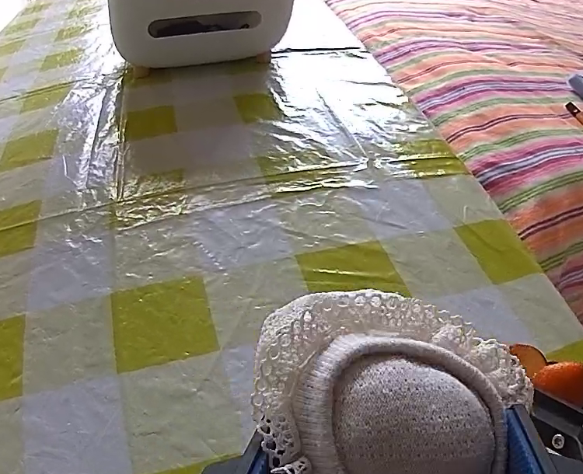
Input: Please report the distance between the lens and the surface at 47,127. (in cm) A rough figure will do.
Output: About 41 centimeters from the camera.
Input: am i right that the surface at 352,465 is further from camera than the surface at 72,414
True or false?
Output: false
Input: Compared to the surface at 339,385, how much farther from the lens is the surface at 162,102 (cm)? A rough figure will do.
Output: About 33 centimeters further away.
Input: Which one is farther, camera-wise: the surface at 26,402 or the surface at 443,67?
Output: I'd go with the surface at 443,67.
Input: Any idea how far the surface at 72,414 is from the surface at 162,102 (cm)? A rough figure will do.
Output: It's about 31 centimeters.
